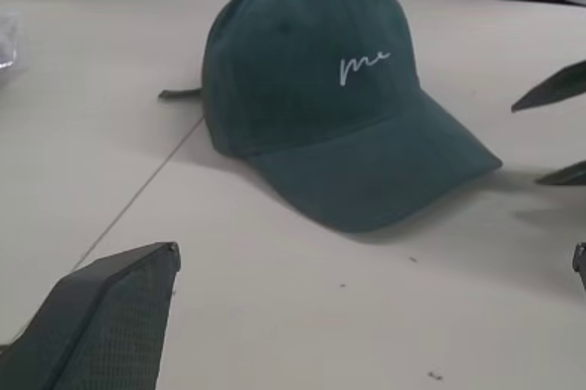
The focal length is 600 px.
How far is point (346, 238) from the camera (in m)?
0.373
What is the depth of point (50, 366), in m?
0.062
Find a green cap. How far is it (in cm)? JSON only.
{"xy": [325, 97], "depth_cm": 40.2}
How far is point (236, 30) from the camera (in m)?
0.414
